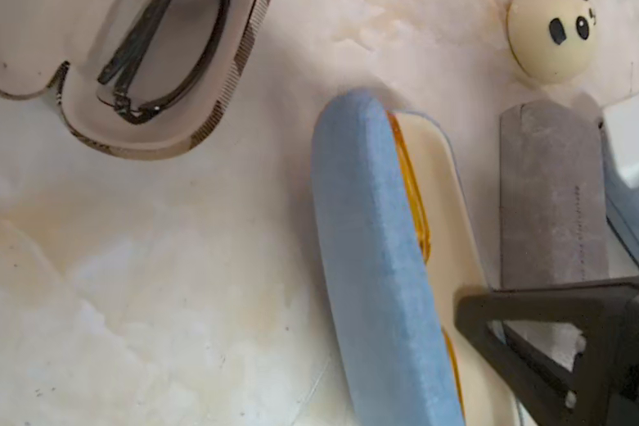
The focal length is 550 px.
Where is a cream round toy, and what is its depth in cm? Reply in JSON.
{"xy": [551, 21], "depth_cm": 36.3}
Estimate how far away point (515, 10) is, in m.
0.379
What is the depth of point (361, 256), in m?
0.191
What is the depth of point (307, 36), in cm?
27.7
